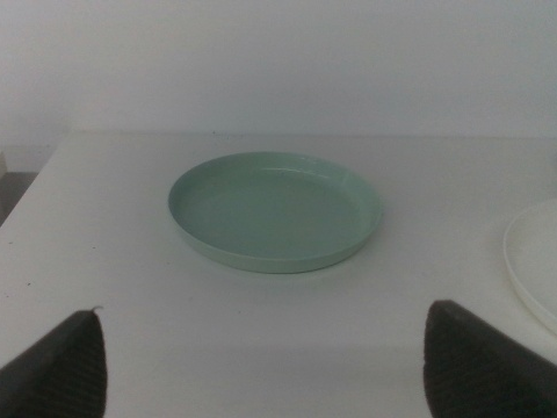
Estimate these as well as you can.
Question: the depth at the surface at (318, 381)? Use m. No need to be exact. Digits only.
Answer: 0.32

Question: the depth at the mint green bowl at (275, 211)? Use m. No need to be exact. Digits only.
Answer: 0.48

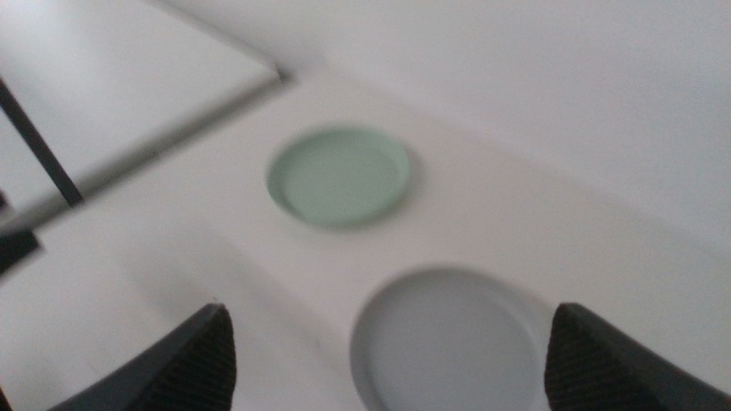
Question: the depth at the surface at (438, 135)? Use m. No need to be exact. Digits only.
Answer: 0.71

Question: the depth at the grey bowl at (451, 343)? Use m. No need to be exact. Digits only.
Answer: 0.49

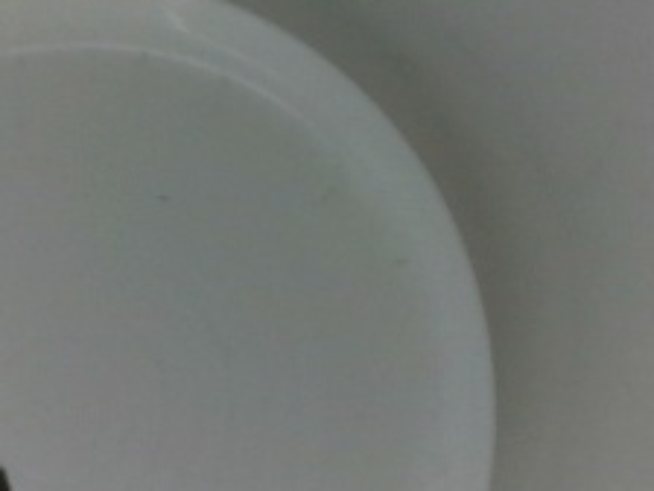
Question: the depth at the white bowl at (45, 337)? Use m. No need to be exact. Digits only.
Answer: 0.29

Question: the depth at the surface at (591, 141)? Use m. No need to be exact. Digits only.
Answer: 0.29

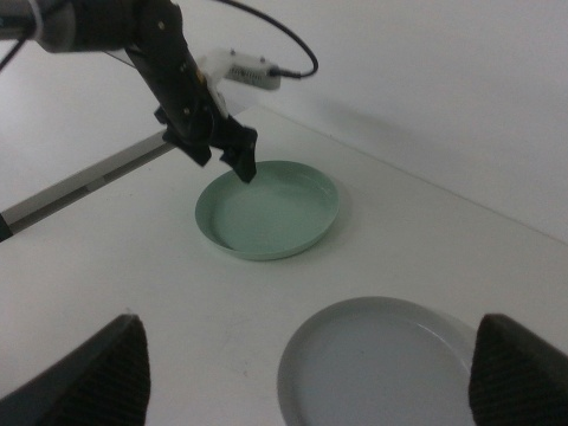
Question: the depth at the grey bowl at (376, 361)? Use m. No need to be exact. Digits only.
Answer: 0.51

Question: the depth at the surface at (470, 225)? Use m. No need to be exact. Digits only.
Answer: 0.64

